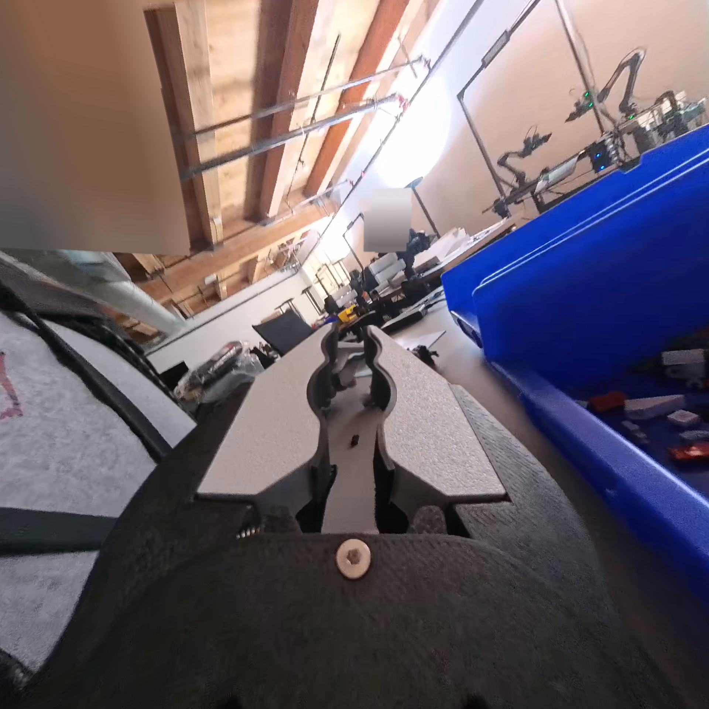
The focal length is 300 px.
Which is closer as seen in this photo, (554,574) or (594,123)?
(554,574)

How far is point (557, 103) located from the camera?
271.4 cm

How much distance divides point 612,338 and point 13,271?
1.563ft

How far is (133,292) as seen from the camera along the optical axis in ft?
12.965

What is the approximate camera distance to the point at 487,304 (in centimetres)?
22.0

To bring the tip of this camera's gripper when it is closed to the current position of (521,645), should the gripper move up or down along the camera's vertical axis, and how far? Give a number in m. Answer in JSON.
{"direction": "down", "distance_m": 0.056}

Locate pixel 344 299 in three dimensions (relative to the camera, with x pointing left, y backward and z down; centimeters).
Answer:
(7.5, -219.5, -40.5)

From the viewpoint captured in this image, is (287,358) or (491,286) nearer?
(287,358)

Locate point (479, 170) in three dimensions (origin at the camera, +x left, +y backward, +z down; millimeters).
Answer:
(-1670, -3961, -2456)

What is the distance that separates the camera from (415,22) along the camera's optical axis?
341.2 centimetres

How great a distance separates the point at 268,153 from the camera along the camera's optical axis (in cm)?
439.6

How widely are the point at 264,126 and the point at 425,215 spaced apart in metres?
2.597

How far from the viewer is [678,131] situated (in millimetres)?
2072

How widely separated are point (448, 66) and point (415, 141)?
0.919 metres

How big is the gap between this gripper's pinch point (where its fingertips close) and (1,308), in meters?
0.272

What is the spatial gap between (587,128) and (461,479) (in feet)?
12.919

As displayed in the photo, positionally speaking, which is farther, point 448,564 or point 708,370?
point 708,370

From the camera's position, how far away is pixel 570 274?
20.6 cm

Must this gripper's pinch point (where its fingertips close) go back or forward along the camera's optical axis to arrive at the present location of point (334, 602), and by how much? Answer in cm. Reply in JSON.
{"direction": "back", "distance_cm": 10.7}

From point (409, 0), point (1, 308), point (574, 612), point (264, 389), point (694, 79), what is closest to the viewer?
point (574, 612)

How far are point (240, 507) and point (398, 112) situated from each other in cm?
552.3

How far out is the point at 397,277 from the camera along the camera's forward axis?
6.549ft

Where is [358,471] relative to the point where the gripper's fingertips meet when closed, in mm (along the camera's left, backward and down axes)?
(-6, -142, 131)

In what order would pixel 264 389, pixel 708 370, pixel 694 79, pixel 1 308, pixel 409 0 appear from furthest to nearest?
pixel 409 0 → pixel 694 79 → pixel 1 308 → pixel 708 370 → pixel 264 389

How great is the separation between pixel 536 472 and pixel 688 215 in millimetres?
234

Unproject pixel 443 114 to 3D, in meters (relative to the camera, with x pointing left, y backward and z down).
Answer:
(-1.167, -3.907, -3.155)

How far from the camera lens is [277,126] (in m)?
3.703
